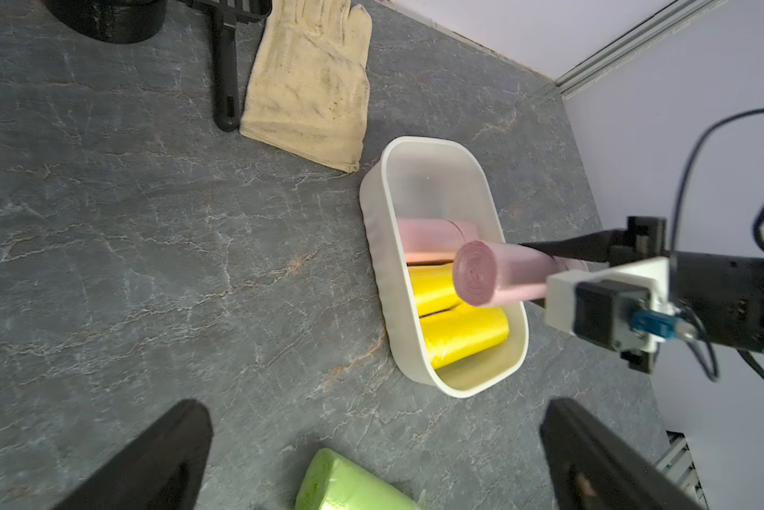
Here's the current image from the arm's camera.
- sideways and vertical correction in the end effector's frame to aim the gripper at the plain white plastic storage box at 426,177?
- To line the gripper up with the plain white plastic storage box at 426,177 in its own frame, it should move 7.7 cm right and 8.0 cm down.
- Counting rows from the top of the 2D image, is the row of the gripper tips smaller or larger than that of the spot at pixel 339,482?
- The row number is smaller for the gripper tips.
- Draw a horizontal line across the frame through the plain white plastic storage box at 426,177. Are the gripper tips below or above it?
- In the frame, the gripper tips are below the plain white plastic storage box at 426,177.
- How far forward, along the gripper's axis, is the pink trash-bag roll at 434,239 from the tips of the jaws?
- Around 27.0 cm to go.
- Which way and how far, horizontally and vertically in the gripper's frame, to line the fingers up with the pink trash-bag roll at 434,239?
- Aligning the claw with the pink trash-bag roll at 434,239 in the gripper's frame takes 7.1 cm right and 10.6 cm down.
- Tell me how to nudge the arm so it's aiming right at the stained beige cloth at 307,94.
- The offset is 6.8 cm left and 2.4 cm up.
